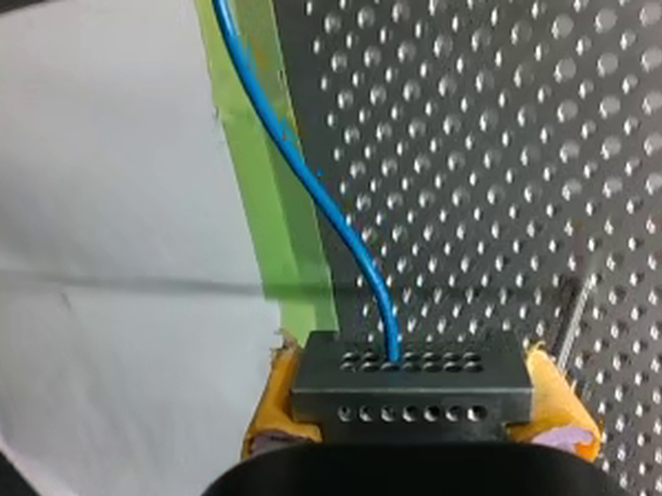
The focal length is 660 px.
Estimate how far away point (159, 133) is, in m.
0.425
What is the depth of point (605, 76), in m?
0.320
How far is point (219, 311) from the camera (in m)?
0.464
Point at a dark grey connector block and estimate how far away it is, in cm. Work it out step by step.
Pixel: (411, 375)
Endpoints: (292, 386), (530, 386)
Size in pixels = 530 - 292 = 238 px
True size ≈ 4.0 cm
Distance = focal length × true size / size in pixels = 660 × 4.0 / 238 = 11.1 cm
